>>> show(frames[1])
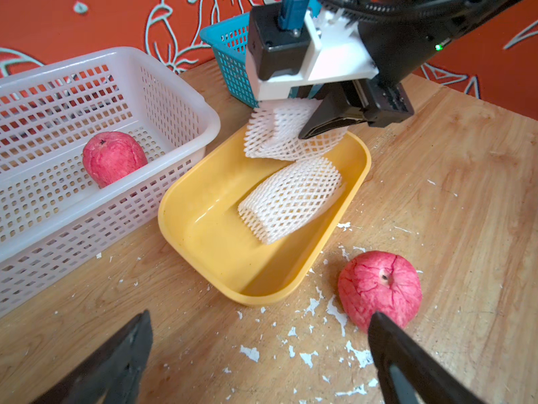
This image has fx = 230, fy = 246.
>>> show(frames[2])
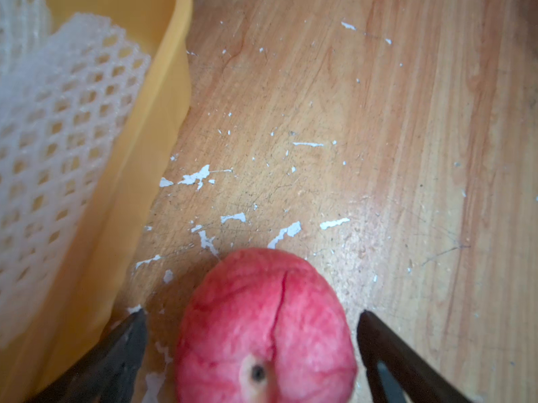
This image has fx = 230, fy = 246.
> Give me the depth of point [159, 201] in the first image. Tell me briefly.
About 261 mm.
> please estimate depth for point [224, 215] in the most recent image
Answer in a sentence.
The depth is 133 mm.
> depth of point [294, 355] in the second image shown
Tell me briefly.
Around 65 mm.
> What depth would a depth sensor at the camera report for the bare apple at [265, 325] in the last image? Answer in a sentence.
It's roughly 67 mm from the lens.
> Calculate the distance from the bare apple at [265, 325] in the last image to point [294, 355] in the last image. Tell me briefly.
Around 11 mm, point to point.
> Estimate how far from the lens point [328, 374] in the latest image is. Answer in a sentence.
The camera is 67 mm from point [328, 374] in the latest image.
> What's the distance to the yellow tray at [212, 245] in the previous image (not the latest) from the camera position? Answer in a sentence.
I'd estimate 271 mm.
